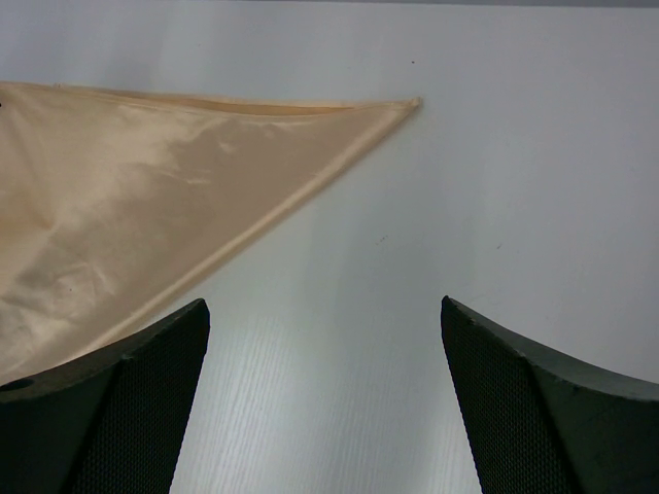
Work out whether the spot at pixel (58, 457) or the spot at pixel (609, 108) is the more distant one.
From the camera's viewpoint, the farther of the spot at pixel (58, 457) and the spot at pixel (609, 108) is the spot at pixel (609, 108).
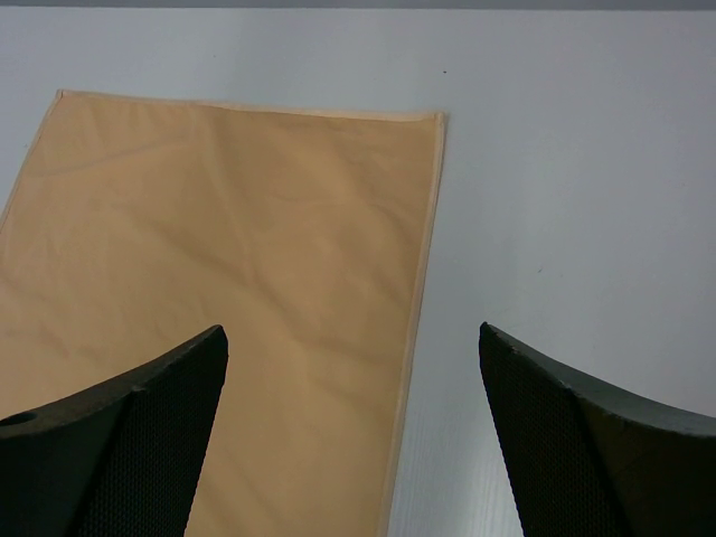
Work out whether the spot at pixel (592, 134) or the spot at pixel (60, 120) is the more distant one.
From the camera's viewpoint, the farther of the spot at pixel (592, 134) and the spot at pixel (60, 120) is the spot at pixel (60, 120).
